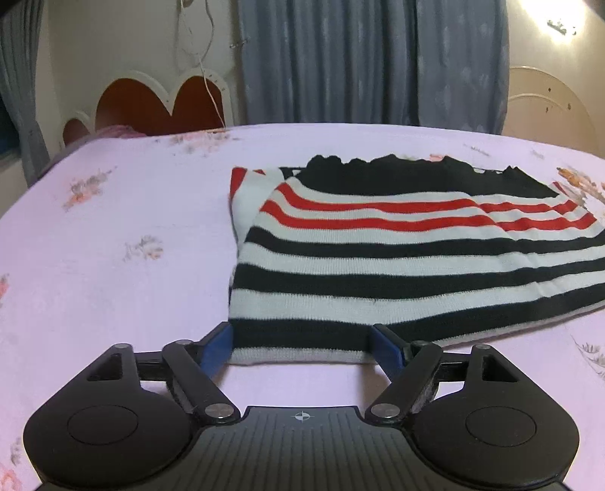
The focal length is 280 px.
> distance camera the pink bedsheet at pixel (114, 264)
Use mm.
203 millimeters
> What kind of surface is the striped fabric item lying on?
A bed with a floral sheet
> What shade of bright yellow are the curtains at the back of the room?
They're not yellow; they're grey-blue
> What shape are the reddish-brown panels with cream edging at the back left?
Rounded, like the top of a heart
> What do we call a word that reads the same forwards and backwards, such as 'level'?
A word that reads the same in both directions is called a palindrome.
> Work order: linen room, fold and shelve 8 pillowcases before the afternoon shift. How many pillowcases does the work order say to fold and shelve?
The work order says to fold and shelve 8 pillowcases.
